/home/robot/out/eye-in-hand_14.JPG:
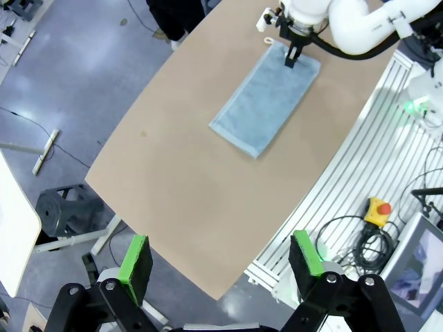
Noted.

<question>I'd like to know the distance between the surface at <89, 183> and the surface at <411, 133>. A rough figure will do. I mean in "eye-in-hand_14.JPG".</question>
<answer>Around 1178 millimeters</answer>
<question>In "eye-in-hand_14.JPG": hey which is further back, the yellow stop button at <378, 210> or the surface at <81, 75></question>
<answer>The surface at <81, 75></answer>
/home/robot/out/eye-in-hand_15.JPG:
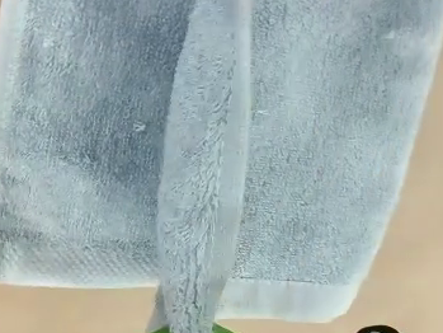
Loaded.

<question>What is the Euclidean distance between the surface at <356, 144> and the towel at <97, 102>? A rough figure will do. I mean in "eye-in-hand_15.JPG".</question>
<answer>Around 115 millimeters</answer>
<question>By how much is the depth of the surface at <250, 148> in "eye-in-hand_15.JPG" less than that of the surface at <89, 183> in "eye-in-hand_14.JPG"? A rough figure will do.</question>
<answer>607 millimeters</answer>
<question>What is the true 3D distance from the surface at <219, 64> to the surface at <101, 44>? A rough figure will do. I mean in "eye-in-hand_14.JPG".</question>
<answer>Around 1772 millimeters</answer>
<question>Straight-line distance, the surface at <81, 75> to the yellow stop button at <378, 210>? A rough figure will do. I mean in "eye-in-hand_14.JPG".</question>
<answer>Around 2346 millimeters</answer>
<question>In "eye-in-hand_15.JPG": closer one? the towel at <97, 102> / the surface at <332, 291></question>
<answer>The towel at <97, 102></answer>
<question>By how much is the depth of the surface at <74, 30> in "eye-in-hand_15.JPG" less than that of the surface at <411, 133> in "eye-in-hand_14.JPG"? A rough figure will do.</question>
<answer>601 millimeters</answer>
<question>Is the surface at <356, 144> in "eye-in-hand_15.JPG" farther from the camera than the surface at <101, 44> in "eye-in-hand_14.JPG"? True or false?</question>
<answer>False</answer>
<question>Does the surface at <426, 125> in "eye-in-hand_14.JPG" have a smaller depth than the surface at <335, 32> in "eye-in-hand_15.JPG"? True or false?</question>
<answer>False</answer>
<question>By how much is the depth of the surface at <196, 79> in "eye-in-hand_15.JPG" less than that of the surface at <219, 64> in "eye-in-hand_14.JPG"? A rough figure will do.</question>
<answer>590 millimeters</answer>
